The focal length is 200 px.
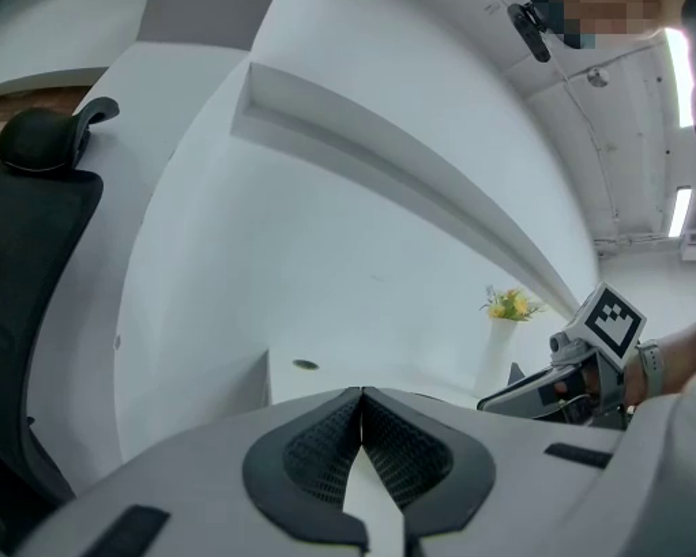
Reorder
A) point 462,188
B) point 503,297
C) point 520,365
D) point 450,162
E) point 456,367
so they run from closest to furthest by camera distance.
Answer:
point 503,297 → point 450,162 → point 462,188 → point 456,367 → point 520,365

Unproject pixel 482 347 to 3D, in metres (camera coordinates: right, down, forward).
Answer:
(0.707, 0.365, 0.924)

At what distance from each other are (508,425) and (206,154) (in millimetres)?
682

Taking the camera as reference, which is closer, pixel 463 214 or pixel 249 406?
pixel 249 406

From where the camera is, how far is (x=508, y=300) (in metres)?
0.479

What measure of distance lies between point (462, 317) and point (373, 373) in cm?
54.8

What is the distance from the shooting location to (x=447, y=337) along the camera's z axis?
81.6 cm

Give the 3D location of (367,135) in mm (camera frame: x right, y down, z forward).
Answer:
(60, -485, 615)

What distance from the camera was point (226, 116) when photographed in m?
0.441

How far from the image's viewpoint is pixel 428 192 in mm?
798

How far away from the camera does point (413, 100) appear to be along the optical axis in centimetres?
58.4

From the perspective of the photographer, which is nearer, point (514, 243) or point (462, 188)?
point (462, 188)

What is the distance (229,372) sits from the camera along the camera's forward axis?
1.653 feet

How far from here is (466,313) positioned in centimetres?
87.1

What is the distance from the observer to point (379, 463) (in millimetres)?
79

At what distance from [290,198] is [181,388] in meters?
0.637

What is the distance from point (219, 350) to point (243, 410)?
0.645 feet

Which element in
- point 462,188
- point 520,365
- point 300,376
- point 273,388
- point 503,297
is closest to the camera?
point 273,388

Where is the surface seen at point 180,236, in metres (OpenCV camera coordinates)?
(-0.426, -0.109, 0.440)

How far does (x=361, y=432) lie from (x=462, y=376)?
842mm

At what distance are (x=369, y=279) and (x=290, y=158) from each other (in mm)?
468

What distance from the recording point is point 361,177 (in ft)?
2.225

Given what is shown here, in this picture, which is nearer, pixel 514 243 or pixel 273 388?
pixel 273 388
